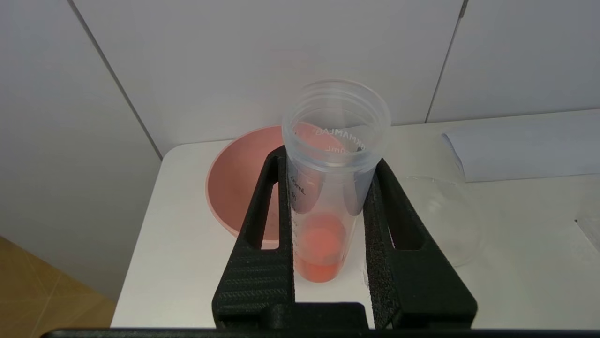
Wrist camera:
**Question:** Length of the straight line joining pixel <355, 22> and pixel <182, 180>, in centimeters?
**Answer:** 29

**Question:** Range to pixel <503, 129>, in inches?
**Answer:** 17

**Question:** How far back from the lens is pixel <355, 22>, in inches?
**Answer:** 13

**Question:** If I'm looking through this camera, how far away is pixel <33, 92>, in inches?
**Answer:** 14

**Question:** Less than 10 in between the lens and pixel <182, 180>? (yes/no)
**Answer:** No.

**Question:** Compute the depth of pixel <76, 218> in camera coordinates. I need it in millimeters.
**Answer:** 566

